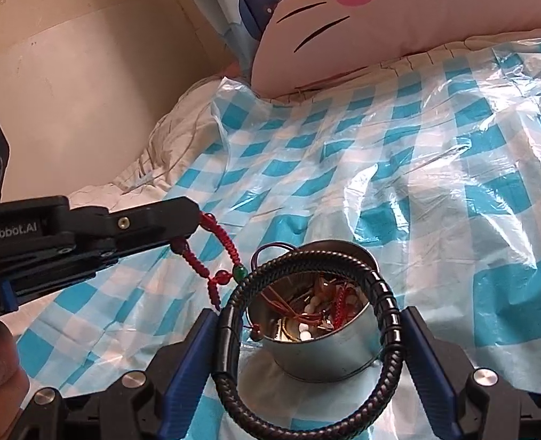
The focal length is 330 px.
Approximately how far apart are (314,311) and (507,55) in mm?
627

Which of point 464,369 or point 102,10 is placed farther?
point 102,10

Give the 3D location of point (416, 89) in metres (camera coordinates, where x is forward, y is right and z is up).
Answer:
(0.576, 0.287, 0.267)

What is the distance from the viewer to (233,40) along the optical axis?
92.2cm

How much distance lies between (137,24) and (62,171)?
0.627 meters

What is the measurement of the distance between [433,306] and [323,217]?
0.165 m

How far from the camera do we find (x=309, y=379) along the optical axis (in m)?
0.207

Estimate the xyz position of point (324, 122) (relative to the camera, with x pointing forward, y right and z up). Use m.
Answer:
(0.676, 0.111, 0.209)

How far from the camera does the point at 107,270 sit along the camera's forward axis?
45.3cm

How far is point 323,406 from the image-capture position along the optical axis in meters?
0.184

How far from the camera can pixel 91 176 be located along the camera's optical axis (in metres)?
0.850

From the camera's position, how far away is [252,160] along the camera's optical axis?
2.192ft

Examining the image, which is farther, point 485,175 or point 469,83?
point 469,83

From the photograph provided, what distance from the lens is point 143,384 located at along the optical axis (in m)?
0.074

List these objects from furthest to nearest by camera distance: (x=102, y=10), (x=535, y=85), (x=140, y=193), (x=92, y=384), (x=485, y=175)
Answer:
(x=102, y=10) > (x=140, y=193) > (x=535, y=85) > (x=92, y=384) > (x=485, y=175)

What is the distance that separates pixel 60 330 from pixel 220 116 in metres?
0.565

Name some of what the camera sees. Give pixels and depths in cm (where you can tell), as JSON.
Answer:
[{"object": "round metal tin", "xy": [323, 349], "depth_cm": 18.5}, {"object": "black braided leather bracelet", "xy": [307, 430]}, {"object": "red braided cord bracelet", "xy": [222, 259]}]

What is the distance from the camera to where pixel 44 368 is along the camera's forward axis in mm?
310
